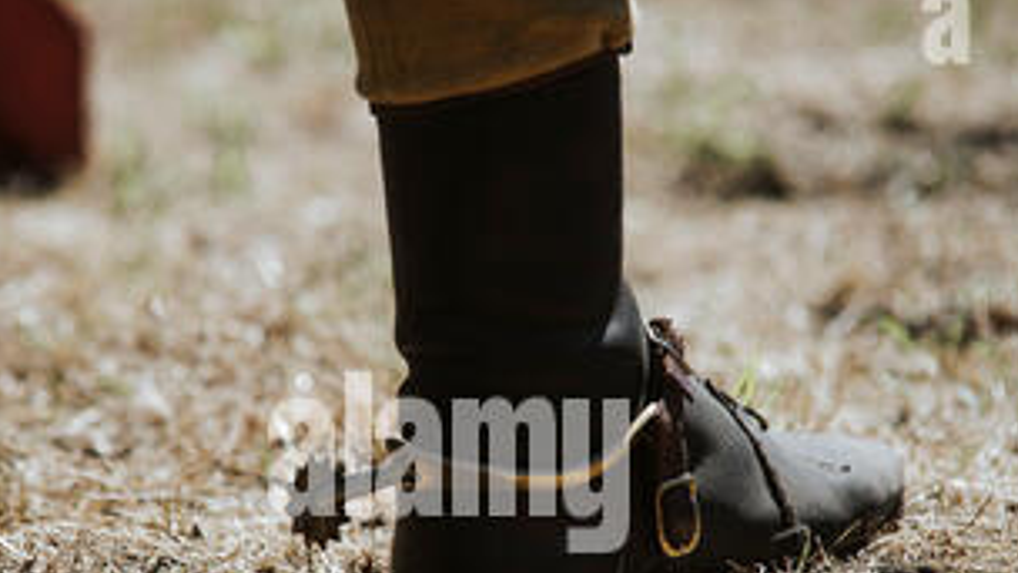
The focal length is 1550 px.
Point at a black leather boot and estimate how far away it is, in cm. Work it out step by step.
Position in the image: (577, 340)
Edges: (410, 112), (718, 567)
Size in the image = sqrt((718 - 410)^2 + (567 - 112)^2) = 549 px
Actual size ≈ 31.0 cm
Depth = focal length * actual size / size in the image = 1550 * 31.0 / 549 = 87.5 cm
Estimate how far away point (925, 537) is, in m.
1.01
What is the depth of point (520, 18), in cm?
79.5
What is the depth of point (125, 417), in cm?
123.5
